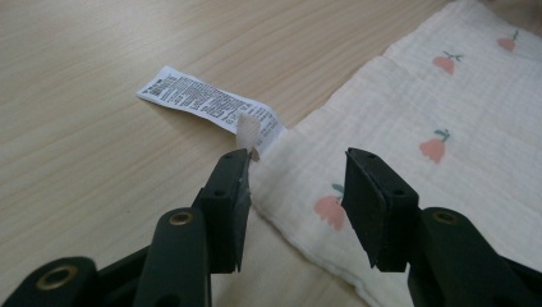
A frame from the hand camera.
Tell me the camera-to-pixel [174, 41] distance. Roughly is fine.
about 191 mm
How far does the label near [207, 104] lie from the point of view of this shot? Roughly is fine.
about 165 mm
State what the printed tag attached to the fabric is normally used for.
It normally gives information about the fabric, such as what it is made of and how to care for it.
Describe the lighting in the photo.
The lighting is soft and rather dim, with no harsh shadows.
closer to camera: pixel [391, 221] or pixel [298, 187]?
pixel [391, 221]
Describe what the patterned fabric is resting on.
The patterned fabric is lying on a surface with a light wood grain.
